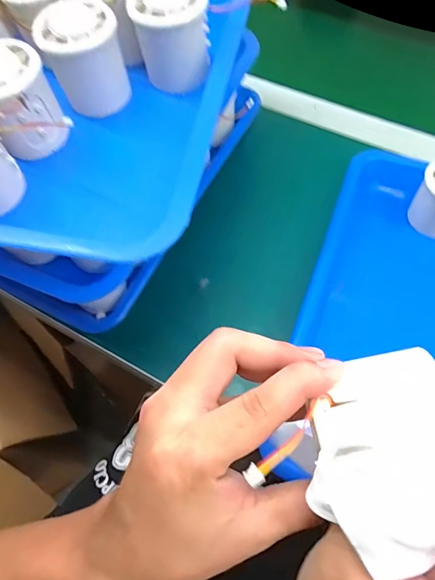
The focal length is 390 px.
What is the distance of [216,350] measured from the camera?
177 millimetres

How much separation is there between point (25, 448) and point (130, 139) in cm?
56.3

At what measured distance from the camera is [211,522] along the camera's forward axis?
6.21 inches

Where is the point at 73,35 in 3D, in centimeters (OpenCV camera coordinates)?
(-9.8, -17.3, 28.2)

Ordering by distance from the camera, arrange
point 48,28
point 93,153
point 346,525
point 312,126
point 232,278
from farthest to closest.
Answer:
point 312,126
point 232,278
point 93,153
point 48,28
point 346,525

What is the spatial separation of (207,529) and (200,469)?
0.095 ft

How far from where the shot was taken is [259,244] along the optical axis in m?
0.423

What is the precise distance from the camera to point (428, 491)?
14.2cm

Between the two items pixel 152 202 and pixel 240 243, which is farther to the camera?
pixel 240 243

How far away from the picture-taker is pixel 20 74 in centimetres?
26.8

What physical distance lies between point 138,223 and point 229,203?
11.6 centimetres

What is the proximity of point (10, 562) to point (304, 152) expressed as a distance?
1.516 ft

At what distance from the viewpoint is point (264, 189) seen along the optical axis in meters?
0.449

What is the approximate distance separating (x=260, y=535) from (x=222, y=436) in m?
0.055

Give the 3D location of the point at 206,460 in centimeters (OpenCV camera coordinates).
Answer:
(-0.4, 6.8, 15.2)

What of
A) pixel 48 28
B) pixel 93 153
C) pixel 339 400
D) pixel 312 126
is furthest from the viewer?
pixel 312 126

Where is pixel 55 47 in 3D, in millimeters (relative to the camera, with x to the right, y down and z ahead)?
(-111, -167, 284)

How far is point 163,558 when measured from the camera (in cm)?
16.2

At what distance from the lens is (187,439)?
155 mm

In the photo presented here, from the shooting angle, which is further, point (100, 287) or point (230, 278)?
point (230, 278)

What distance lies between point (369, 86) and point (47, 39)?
977mm

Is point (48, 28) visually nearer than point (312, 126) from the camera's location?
Yes

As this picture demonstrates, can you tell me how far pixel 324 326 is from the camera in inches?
14.20
